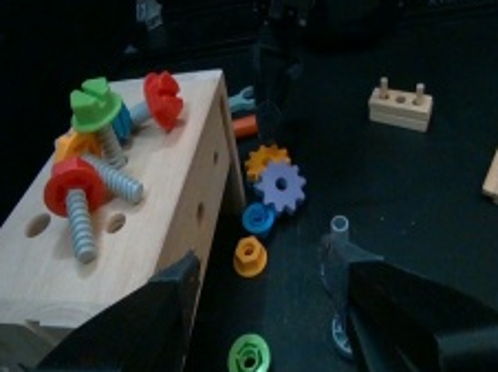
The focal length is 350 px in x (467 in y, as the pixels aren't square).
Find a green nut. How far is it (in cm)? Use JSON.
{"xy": [247, 364], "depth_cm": 27.9}
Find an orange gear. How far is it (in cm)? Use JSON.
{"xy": [258, 157], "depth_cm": 41.6}
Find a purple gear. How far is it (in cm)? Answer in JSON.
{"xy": [278, 188], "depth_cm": 39.7}
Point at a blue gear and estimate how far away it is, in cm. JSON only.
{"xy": [258, 214], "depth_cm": 37.4}
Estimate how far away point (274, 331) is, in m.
0.301
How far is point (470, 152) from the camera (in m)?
0.387
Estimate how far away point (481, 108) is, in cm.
42.9
